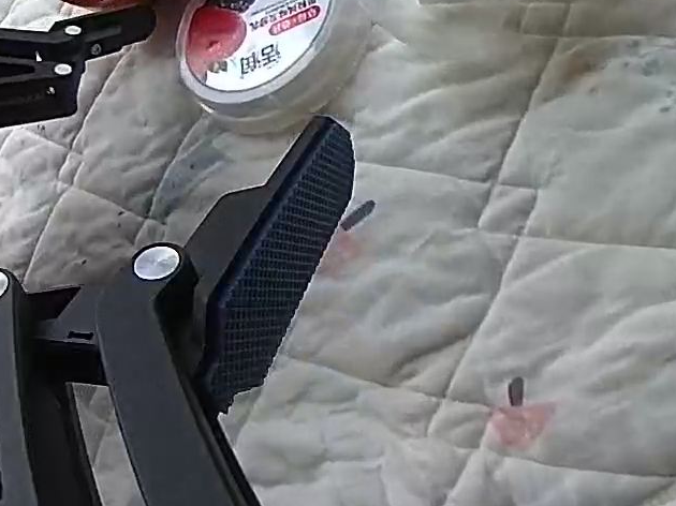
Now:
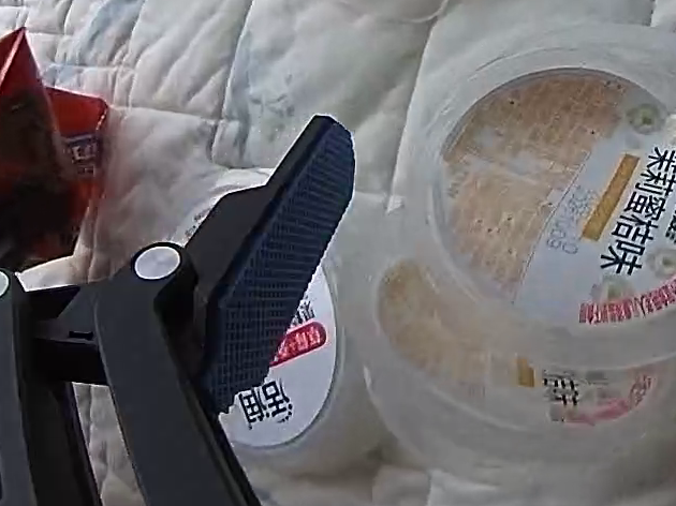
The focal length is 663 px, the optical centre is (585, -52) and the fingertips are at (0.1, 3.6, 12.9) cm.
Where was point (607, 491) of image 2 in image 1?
[469, 112]
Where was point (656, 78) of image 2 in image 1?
out of view
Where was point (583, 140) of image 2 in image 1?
out of view
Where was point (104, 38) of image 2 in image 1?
out of view
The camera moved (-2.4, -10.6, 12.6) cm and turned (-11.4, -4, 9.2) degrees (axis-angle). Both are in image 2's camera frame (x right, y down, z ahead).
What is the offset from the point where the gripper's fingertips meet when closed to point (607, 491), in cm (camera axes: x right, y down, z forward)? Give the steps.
Same point in image 1: (469, 112)
Lens distortion: too large to triangulate
Depth by eye ≈ 11.2 cm
Right of the camera ≈ 0.5 cm
Down from the camera ≈ 12.3 cm
From the fingertips = (right, down, depth) - fingertips = (0.5, 12.3, 11.2) - (0.1, 3.6, 12.9) = (0.4, 8.7, -1.7) cm
Between the fingers? no
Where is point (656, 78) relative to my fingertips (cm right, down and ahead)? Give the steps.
Same point in image 1: out of view, so can't triangulate
Depth by eye ≈ 13.3 cm
Right of the camera = (x - centre x) · depth / focal length = (656 - 585) · 13.3 / 663 = 1.4 cm
Down from the camera = (y - centre y) · depth / focal length = (78 - (-52)) · 13.3 / 663 = 2.6 cm
From the fingertips = (right, down, depth) - fingertips = (1.4, 2.6, 13.3) - (0.1, 3.6, 12.9) = (1.3, -1.0, 0.4) cm
Between the fingers? maybe
